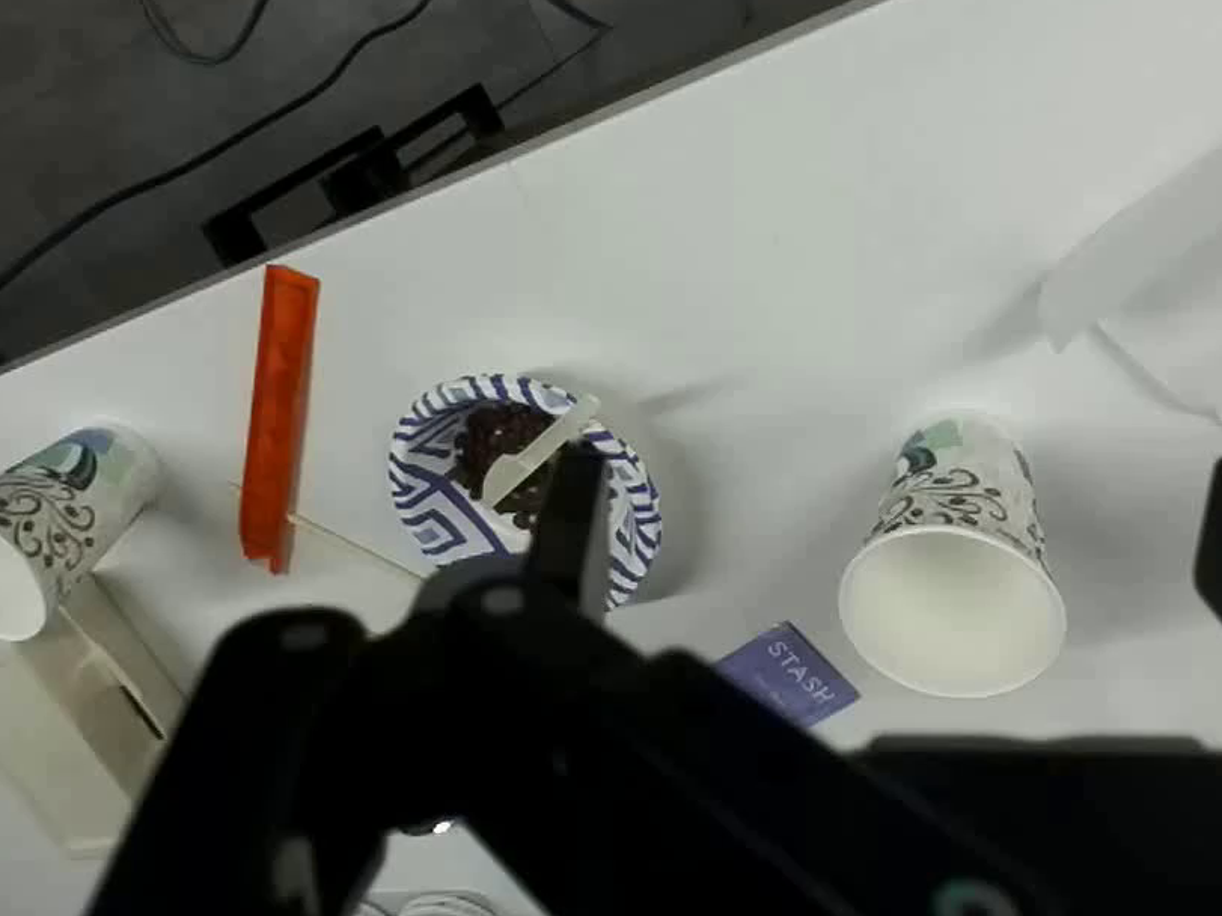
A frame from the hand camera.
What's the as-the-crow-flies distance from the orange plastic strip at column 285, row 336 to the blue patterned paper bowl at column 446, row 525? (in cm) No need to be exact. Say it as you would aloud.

thirteen centimetres

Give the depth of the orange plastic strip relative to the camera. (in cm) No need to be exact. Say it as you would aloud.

fifty-nine centimetres

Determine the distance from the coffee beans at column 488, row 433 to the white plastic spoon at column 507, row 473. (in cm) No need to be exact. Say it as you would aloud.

three centimetres

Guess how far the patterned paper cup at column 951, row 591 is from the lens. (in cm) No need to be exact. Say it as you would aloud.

forty-seven centimetres

